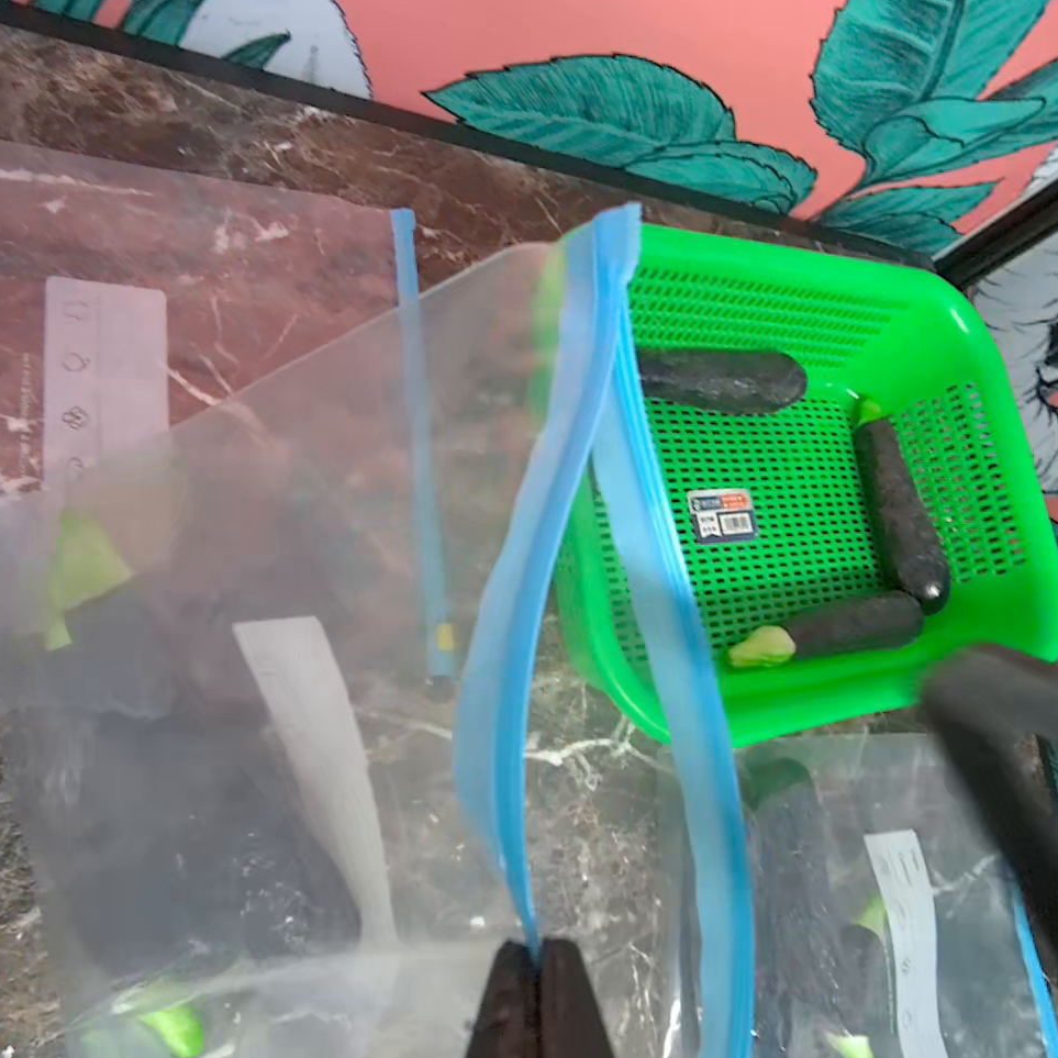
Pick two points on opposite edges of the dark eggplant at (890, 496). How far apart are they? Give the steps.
True size: about 14.8 cm
Edges: (865, 424), (931, 612)
Size in the image = sqrt((931 - 865)^2 + (612 - 424)^2) = 199 px
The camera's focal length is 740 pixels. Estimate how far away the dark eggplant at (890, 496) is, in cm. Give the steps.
Depth = focal length * true size / size in the image = 740 * 14.8 / 199 = 55.0 cm
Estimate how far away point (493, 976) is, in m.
0.086
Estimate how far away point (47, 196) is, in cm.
37.5
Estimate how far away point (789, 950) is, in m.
0.412
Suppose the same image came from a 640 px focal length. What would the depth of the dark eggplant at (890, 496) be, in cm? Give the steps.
Depth = focal length * true size / size in the image = 640 * 14.8 / 199 = 47.6 cm
